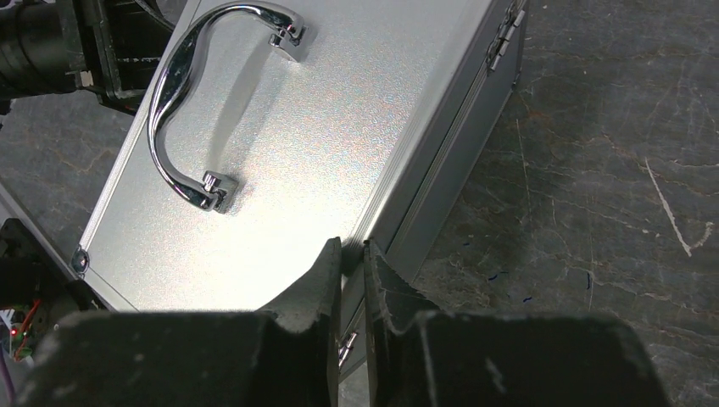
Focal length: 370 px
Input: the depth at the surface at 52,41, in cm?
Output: 23.8 centimeters
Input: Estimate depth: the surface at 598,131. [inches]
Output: 10.4 inches
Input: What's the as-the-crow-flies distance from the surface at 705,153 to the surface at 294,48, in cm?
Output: 27.2 centimeters
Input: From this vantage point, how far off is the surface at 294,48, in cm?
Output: 16.3 centimeters
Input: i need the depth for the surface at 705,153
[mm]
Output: 241 millimeters
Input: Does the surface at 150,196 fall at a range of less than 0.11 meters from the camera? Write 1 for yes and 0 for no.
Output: 0
